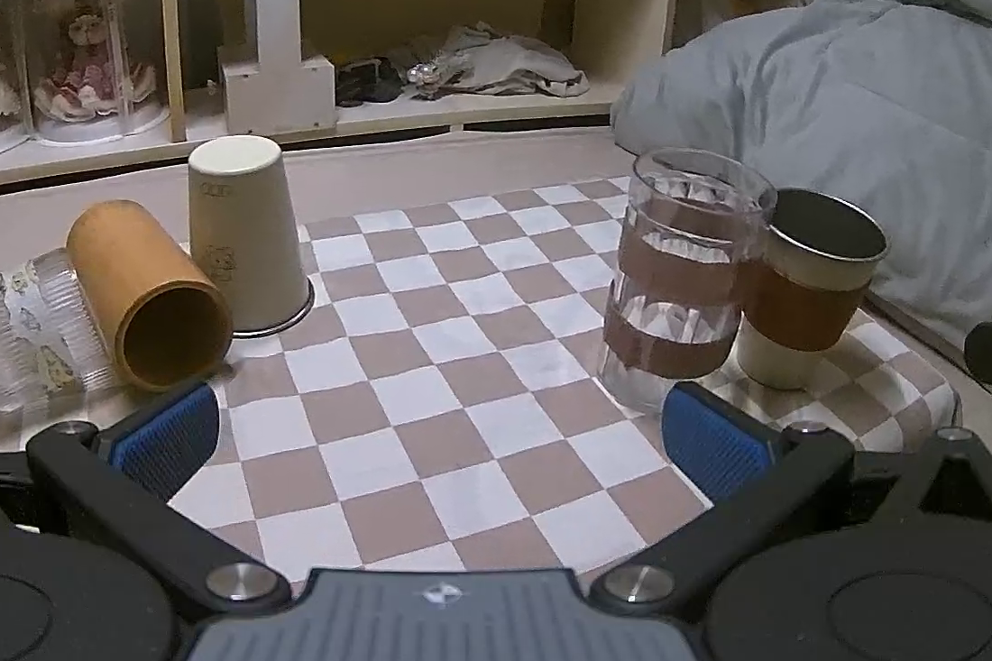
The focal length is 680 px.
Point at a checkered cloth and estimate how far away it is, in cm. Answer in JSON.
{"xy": [443, 293], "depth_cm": 44.9}
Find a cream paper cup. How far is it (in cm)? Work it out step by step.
Position in the image: (249, 243)
Edge pixels: (222, 137), (264, 334)
Apparent size = √((264 − 222)² + (334 − 137)²) = 201 px
Real size ≈ 12.4 cm
Depth = focal length × real size / apparent size = 680 × 12.4 / 201 = 42.0 cm
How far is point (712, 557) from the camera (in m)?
0.06
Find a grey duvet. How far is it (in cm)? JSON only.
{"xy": [939, 131], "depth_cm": 53.6}
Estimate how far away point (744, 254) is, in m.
0.31
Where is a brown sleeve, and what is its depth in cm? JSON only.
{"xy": [803, 293], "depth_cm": 32.8}
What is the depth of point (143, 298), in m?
0.32
